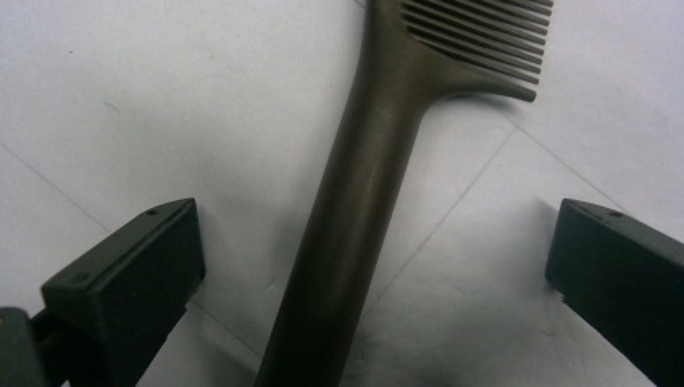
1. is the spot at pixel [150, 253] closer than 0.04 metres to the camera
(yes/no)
no
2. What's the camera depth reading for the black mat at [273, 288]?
I can't spot any black mat.
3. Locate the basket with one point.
I don't see any basket in this image.
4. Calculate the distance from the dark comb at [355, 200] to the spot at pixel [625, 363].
0.087 metres
